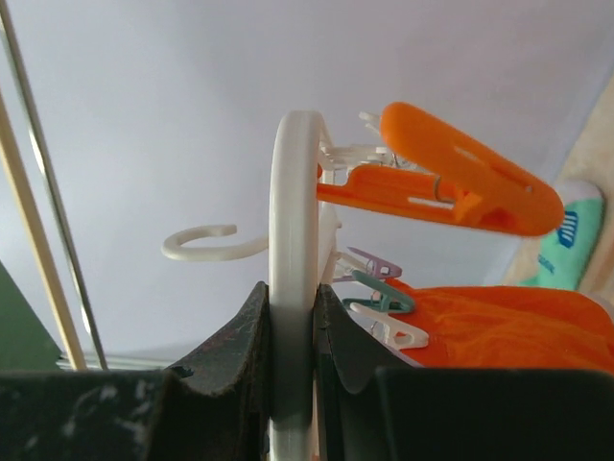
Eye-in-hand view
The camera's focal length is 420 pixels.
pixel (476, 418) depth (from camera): 0.032 m.
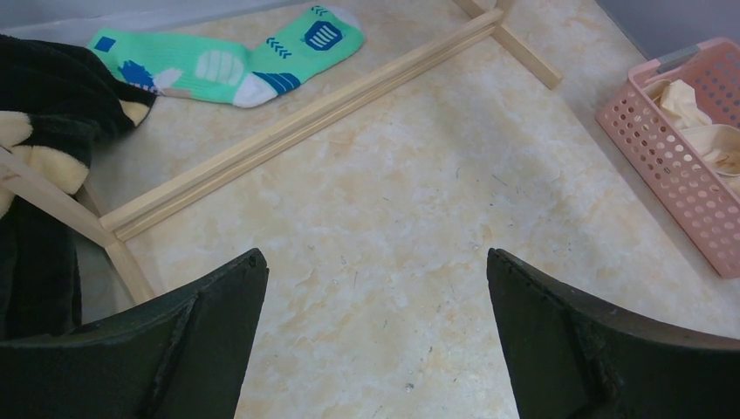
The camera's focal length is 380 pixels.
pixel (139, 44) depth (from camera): 0.474 m.
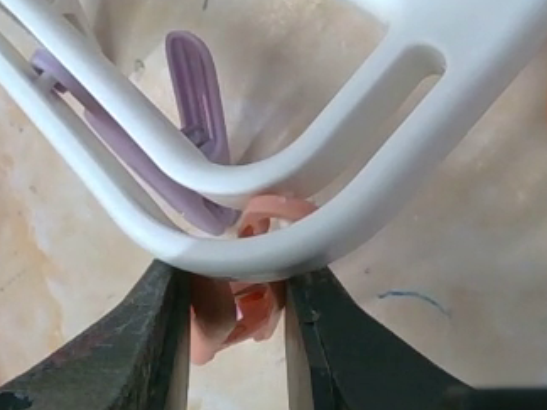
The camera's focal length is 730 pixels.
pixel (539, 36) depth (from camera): 0.108 m.
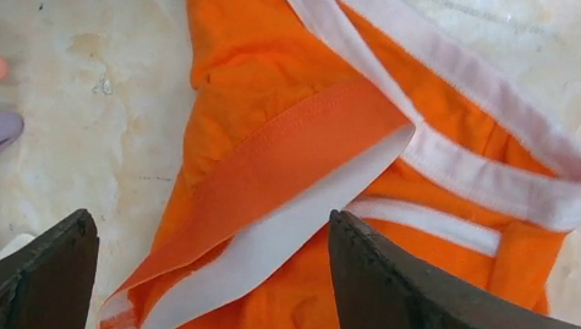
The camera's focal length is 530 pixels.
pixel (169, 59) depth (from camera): 0.257 m.
